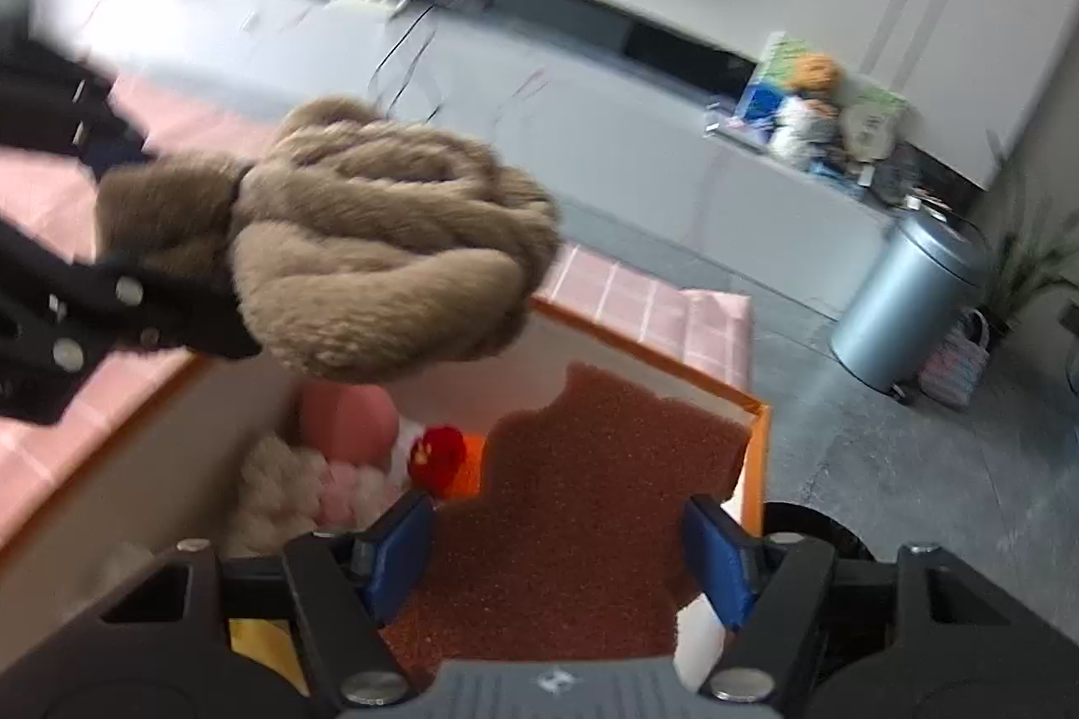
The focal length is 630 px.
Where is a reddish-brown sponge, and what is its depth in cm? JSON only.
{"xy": [604, 506], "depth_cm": 14.1}
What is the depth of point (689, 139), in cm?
138.1
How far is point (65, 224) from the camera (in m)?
0.371
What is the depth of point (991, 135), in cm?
134.2
